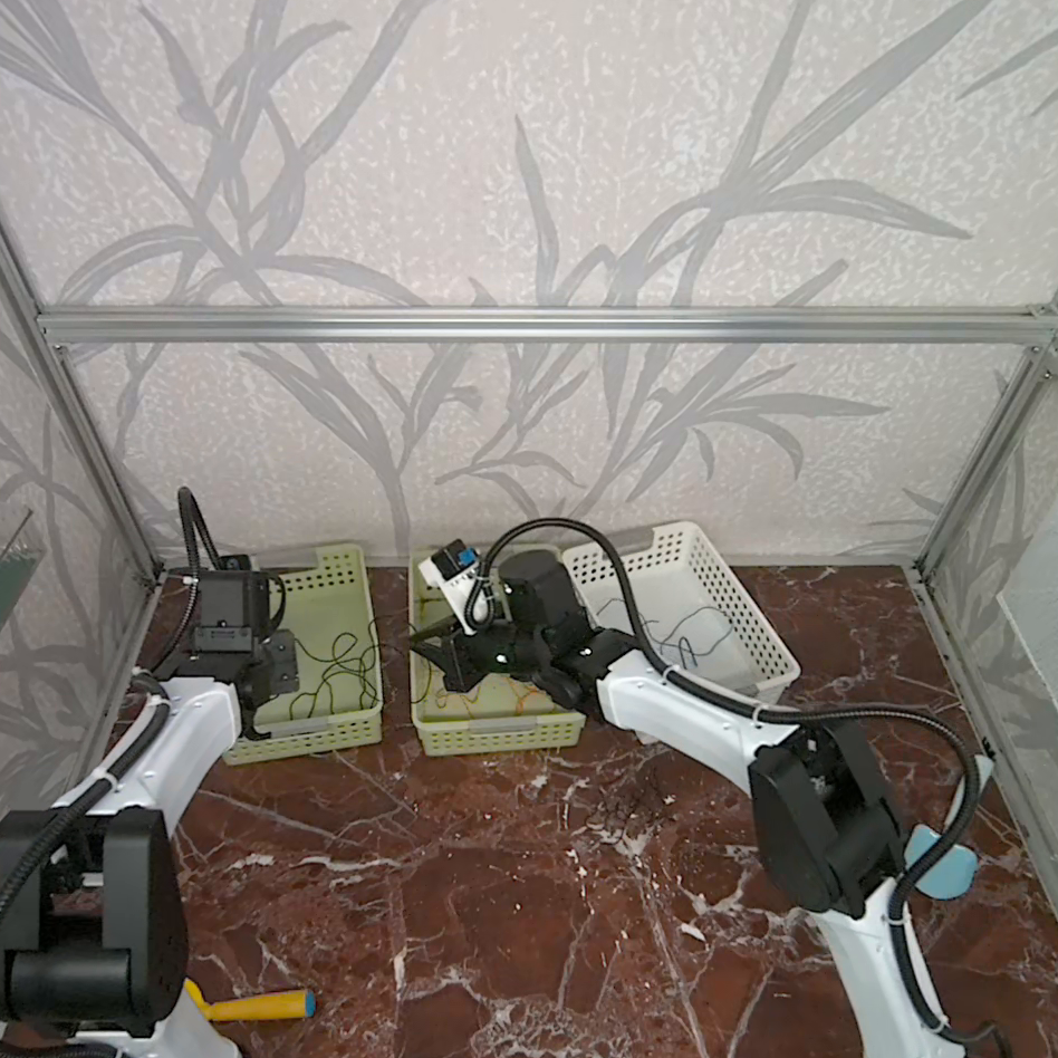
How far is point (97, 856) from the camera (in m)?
0.500
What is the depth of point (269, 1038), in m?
0.816
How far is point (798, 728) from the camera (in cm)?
60.2
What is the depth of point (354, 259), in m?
0.927
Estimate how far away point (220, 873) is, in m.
0.929
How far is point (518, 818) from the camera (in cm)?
97.0
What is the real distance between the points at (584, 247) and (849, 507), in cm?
57.4
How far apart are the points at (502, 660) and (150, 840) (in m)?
0.425
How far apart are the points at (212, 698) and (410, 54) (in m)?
0.632
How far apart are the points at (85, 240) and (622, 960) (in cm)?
97.5
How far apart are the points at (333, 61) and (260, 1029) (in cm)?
94.7
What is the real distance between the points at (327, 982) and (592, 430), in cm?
75.0
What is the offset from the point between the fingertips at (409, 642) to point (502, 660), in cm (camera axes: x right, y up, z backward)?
10.6, -1.7, 9.4
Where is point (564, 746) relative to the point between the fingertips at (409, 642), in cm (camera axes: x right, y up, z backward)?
18.2, -13.1, -10.3
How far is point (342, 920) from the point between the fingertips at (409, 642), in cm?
31.1
